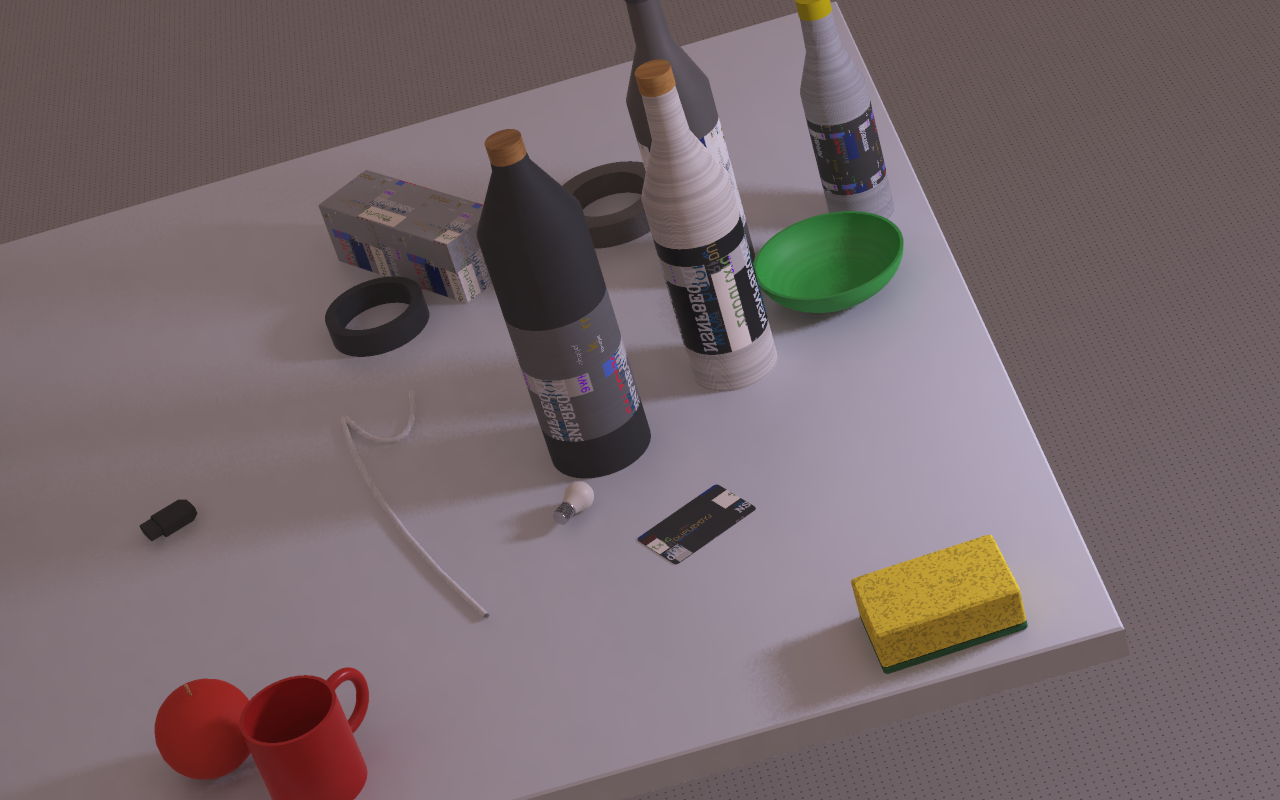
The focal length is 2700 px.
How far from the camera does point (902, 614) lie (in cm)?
197.5

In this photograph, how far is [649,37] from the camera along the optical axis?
2336mm

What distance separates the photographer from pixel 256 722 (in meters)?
2.02

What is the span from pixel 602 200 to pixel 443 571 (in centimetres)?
55.2

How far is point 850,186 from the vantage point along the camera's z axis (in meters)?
2.45

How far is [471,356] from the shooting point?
8.089ft

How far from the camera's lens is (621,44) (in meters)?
4.79

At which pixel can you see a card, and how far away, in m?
(696, 524), 2.184 m

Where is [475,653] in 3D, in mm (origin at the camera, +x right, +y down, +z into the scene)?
(-130, 200, 2123)

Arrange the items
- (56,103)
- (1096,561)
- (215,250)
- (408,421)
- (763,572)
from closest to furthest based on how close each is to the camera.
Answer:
1. (763,572)
2. (408,421)
3. (215,250)
4. (1096,561)
5. (56,103)

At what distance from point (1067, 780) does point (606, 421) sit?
1.08 meters

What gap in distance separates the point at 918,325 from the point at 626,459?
0.28 m

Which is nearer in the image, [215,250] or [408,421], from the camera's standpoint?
[408,421]

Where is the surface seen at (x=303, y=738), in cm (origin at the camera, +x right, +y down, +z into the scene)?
(-24.6, 24.7, 197.0)

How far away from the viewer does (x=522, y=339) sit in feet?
7.22

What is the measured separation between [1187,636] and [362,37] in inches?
94.09

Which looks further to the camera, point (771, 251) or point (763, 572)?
point (771, 251)

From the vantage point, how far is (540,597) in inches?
85.00
